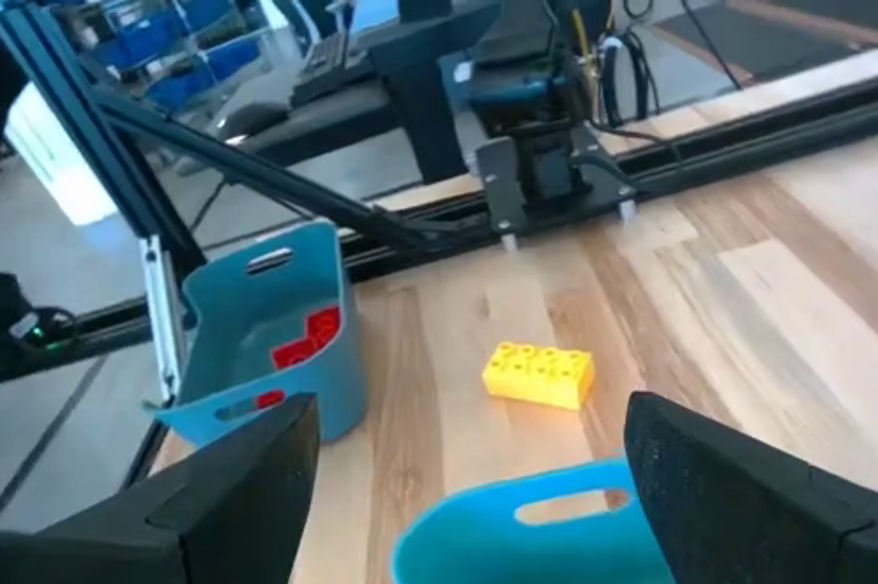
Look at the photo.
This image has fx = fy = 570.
1. If you're looking at the red block at x=325, y=320 in the image and want to look at the yellow block at x=532, y=373 next, which way do you shift your gaze, left or right?
right
2. In a frame centered on the red block at x=325, y=320 with image x pointing right, is the x coordinate of the yellow block at x=532, y=373 negative or positive?
positive
